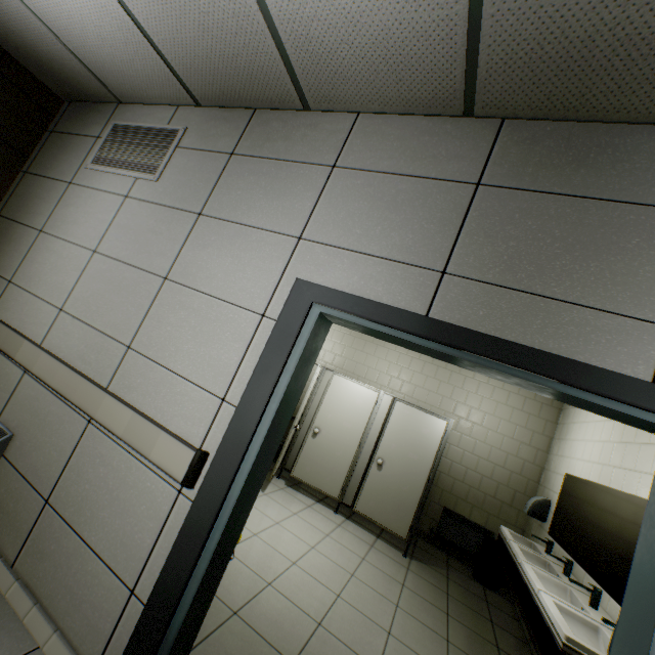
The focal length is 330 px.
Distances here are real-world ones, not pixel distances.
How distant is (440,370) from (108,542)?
18.2ft

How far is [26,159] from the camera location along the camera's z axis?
3248 mm

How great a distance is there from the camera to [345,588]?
125 inches

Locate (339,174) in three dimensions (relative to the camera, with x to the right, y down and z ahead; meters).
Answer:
(0.07, -0.89, 1.90)

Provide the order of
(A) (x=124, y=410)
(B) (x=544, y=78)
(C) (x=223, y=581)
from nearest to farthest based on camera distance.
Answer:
(B) (x=544, y=78)
(A) (x=124, y=410)
(C) (x=223, y=581)

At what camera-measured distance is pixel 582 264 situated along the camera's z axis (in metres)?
1.34

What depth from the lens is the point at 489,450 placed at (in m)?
5.53

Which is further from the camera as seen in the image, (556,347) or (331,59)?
(331,59)

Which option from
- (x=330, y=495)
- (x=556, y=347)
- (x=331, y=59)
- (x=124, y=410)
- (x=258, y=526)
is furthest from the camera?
(x=330, y=495)

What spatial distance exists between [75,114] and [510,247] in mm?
4124

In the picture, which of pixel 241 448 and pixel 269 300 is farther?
pixel 269 300

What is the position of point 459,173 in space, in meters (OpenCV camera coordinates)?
(0.66, -0.78, 1.65)

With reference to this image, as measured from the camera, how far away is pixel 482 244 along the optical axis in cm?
150

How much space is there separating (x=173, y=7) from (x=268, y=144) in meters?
0.81

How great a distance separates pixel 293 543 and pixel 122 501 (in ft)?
8.01

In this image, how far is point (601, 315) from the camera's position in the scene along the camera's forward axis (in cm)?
127

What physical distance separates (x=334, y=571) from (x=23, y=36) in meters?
5.50

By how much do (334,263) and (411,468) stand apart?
159 inches

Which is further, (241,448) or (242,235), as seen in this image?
(242,235)

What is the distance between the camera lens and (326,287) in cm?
168

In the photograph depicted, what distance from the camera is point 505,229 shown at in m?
1.49

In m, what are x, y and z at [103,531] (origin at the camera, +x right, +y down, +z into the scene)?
(-1.17, 1.07, 1.72)

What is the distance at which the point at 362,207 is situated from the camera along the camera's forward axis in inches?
70.1
